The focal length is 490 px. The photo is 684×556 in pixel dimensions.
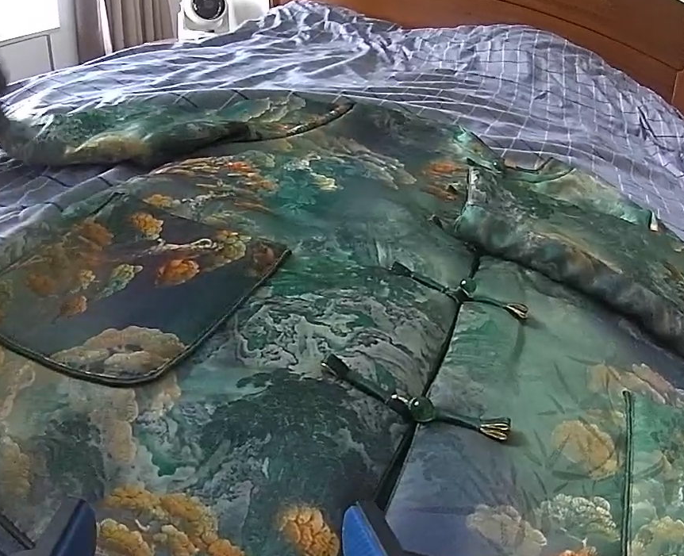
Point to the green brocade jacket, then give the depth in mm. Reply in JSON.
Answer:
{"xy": [267, 335], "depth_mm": 213}

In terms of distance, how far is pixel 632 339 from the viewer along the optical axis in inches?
10.80

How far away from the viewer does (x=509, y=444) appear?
18.1 cm

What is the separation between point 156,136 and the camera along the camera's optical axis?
0.41 m

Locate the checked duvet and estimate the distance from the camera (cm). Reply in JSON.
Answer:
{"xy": [147, 81], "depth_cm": 76.2}

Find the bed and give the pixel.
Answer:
(624, 89)

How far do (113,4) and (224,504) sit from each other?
102.78 inches

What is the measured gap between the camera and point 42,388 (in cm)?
17.1

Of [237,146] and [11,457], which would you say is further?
[237,146]

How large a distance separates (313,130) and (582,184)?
30.9cm

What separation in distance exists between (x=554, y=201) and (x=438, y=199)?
11.2 centimetres

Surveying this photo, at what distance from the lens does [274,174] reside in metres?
0.38

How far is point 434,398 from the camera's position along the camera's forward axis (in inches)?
7.90

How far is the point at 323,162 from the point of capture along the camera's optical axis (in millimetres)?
421

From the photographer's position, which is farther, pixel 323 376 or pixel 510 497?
pixel 323 376

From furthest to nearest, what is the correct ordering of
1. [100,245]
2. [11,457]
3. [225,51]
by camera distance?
[225,51], [100,245], [11,457]

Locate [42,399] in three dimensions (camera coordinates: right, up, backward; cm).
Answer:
(-12.2, -4.7, -16.7)

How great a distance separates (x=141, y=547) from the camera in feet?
0.43

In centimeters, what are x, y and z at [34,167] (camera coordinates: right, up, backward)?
(-29.1, 12.4, -40.3)

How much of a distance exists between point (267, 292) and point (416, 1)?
1860 mm
